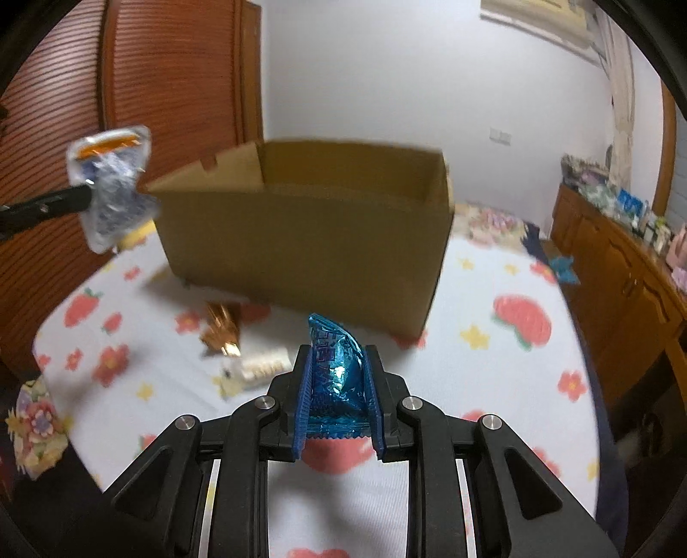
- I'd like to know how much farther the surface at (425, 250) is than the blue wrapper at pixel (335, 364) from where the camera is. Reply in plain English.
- Along the depth axis, the surface at (425, 250) lies beyond the blue wrapper at pixel (335, 364) by 2.1 inches.
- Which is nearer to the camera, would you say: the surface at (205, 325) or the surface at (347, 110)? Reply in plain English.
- Checking the surface at (205, 325) against the surface at (347, 110), the one with less depth is the surface at (205, 325).
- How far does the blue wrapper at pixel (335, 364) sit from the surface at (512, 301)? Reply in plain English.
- The direct distance between the surface at (512, 301) and the blue wrapper at pixel (335, 364) works out to 9.8 inches.
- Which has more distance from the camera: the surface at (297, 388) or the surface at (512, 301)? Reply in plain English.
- Of the surface at (512, 301) and the surface at (297, 388), the more remote from the camera is the surface at (512, 301).
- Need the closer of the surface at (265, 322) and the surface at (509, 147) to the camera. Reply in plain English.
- Of the surface at (509, 147) and the surface at (265, 322), the one nearer the lens is the surface at (265, 322).
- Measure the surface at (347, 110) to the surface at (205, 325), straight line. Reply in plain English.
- The 3D distance between the surface at (347, 110) and the surface at (205, 325) comes to 80.2 inches.
